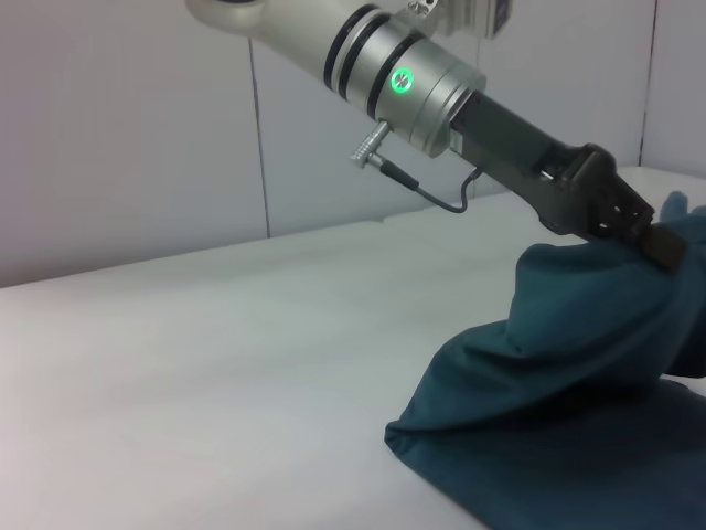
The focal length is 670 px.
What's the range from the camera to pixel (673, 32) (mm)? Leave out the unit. 1166
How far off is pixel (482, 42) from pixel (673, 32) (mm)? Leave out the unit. 366
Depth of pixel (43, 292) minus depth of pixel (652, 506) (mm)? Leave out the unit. 396
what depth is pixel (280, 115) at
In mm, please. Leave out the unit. 962
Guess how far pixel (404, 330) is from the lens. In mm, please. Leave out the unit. 678
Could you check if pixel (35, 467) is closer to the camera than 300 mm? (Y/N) N
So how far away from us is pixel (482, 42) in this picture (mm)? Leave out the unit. 1064
